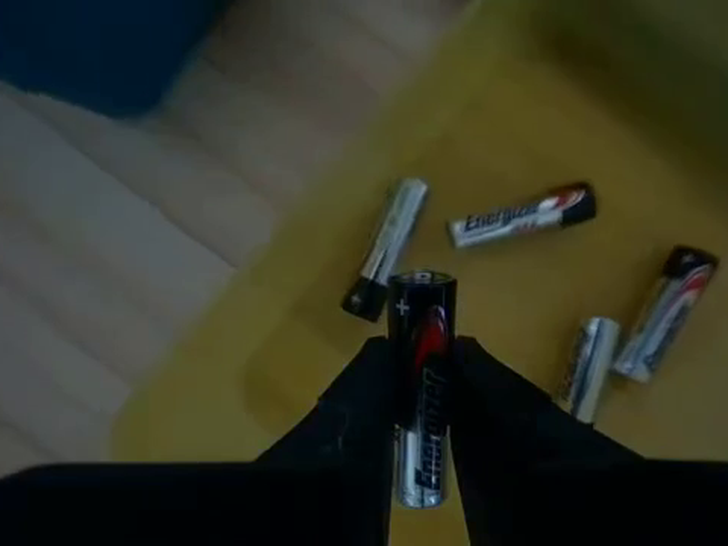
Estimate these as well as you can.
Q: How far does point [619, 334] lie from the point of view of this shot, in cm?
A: It's roughly 16.9 centimeters from the lens.
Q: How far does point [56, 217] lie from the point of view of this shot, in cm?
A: It's roughly 18.0 centimeters from the lens.
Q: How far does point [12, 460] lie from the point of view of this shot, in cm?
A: It's roughly 17.8 centimeters from the lens.
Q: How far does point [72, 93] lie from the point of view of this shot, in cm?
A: It's roughly 13.5 centimeters from the lens.
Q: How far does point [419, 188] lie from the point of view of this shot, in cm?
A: It's roughly 16.6 centimeters from the lens.
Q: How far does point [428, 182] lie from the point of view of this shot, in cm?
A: It's roughly 17.5 centimeters from the lens.
